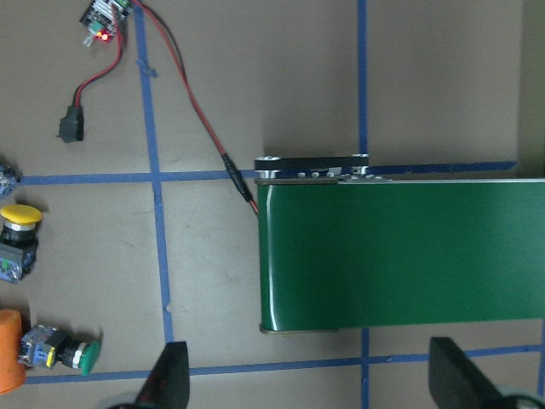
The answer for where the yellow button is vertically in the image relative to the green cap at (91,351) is up.
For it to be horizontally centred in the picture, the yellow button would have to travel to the right.
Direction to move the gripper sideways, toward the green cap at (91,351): left.
